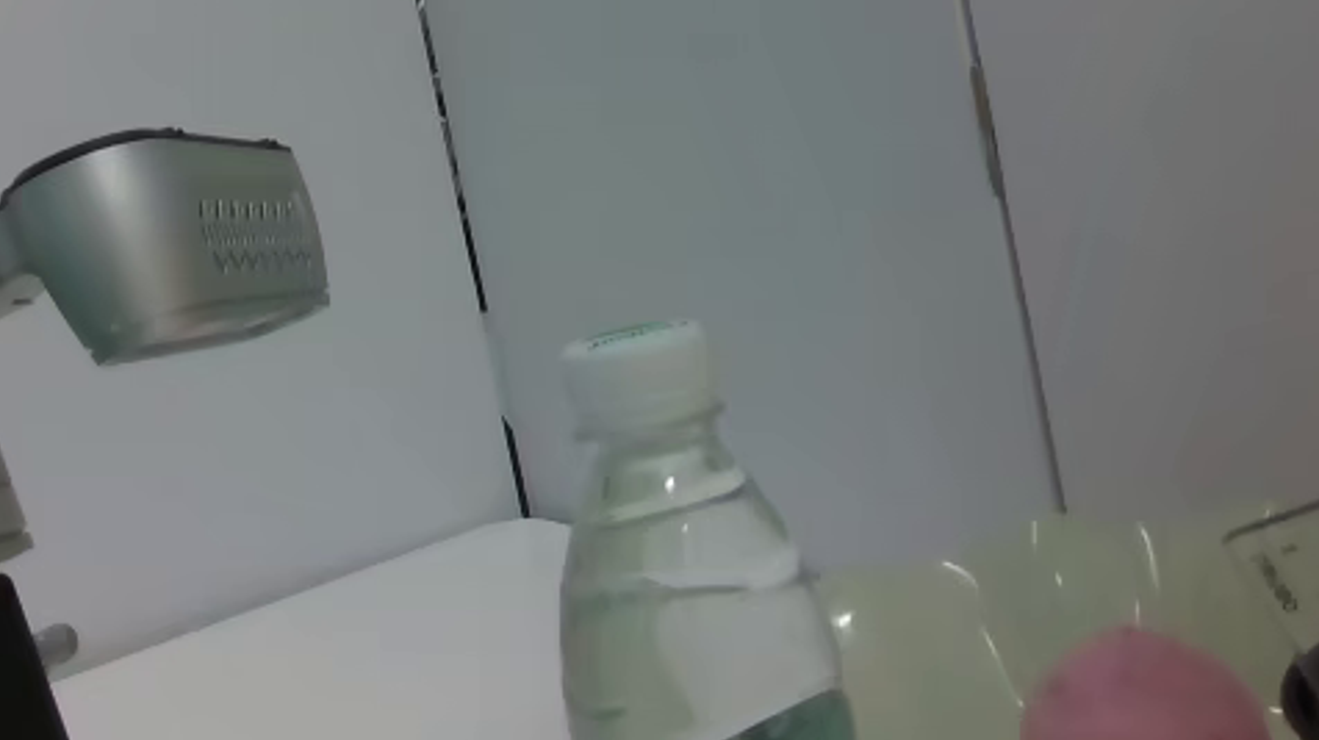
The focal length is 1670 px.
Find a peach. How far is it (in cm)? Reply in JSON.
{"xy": [1145, 733], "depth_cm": 44.4}
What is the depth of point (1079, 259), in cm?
57.5
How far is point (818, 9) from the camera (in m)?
0.659
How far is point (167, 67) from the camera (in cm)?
87.0
